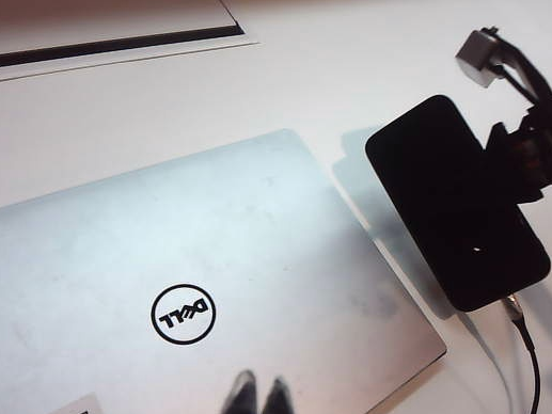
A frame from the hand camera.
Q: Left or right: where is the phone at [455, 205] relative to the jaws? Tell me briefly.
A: For the phone at [455, 205], it's right.
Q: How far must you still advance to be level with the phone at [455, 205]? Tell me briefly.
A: That'd be 26.3 cm.
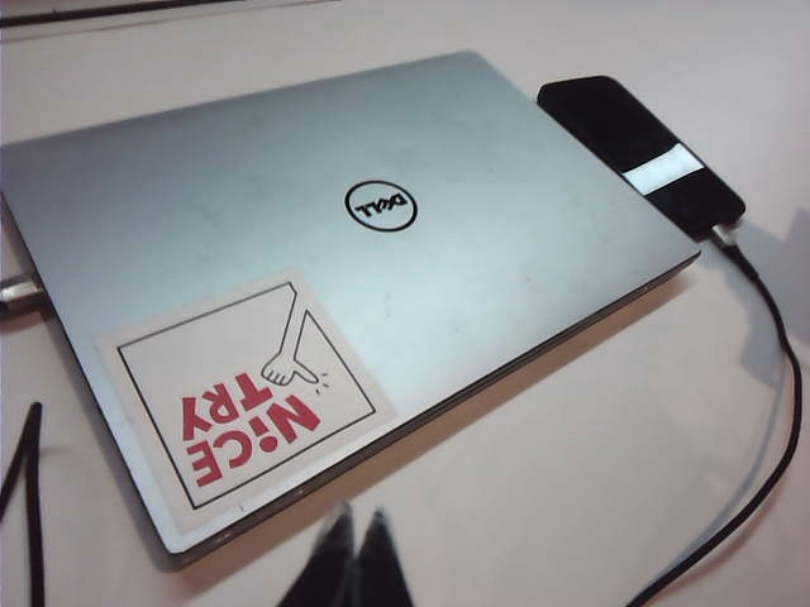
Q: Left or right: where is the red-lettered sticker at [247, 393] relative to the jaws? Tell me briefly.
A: For the red-lettered sticker at [247, 393], it's left.
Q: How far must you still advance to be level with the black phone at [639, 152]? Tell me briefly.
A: That'd be 35.3 cm.
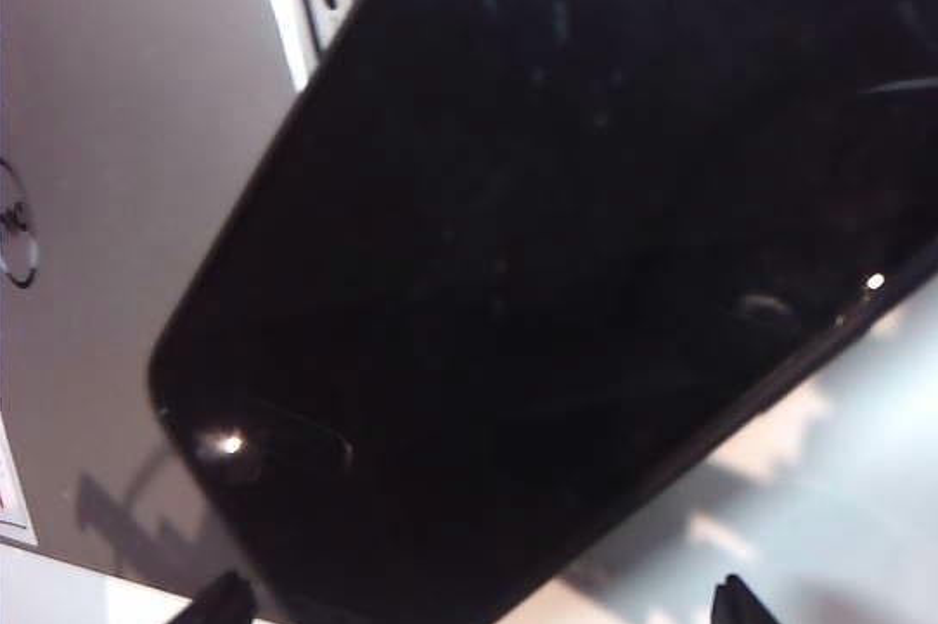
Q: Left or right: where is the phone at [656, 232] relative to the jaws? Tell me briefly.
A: For the phone at [656, 232], it's right.
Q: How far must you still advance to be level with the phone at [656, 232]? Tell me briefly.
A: That'd be 2.7 cm.
